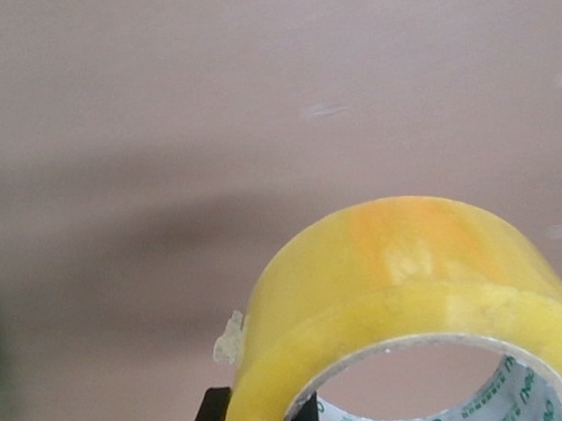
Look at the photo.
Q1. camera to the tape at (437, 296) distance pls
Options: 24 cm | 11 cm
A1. 11 cm

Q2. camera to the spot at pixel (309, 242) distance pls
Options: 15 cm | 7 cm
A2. 15 cm

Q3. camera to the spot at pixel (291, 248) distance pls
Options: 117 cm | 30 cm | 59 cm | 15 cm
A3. 15 cm

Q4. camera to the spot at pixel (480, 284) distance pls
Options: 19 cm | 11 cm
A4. 11 cm

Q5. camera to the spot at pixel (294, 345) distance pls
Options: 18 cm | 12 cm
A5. 12 cm

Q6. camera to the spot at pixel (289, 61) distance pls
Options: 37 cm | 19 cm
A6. 37 cm

